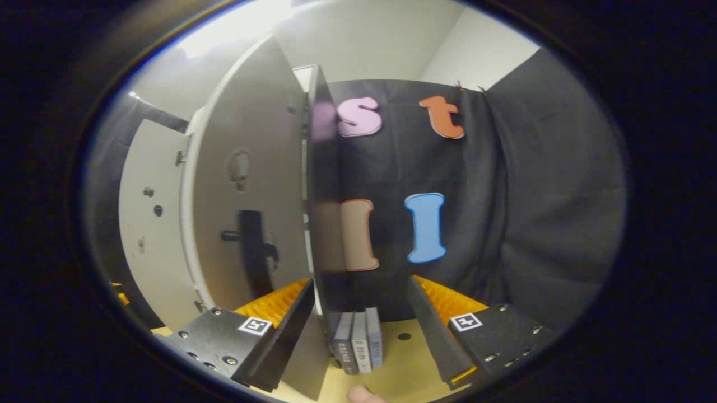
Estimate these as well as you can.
In this image, which is closer: the surface at (329,206) or the surface at (345,230)? Use a full sentence.
Answer: Of the surface at (329,206) and the surface at (345,230), the one in front from the camera's view is the surface at (329,206).
How far is the surface at (345,230) away from the surface at (334,145), in cm? Use a full sentence.
Answer: The segment joining the surface at (345,230) and the surface at (334,145) has a length of 37.4 centimetres.
Depth comparison between the surface at (334,145) and the surface at (234,147): which is farther? Use a full sentence.
Answer: Seen from the camera, of the surface at (334,145) and the surface at (234,147) the further one is the surface at (334,145).
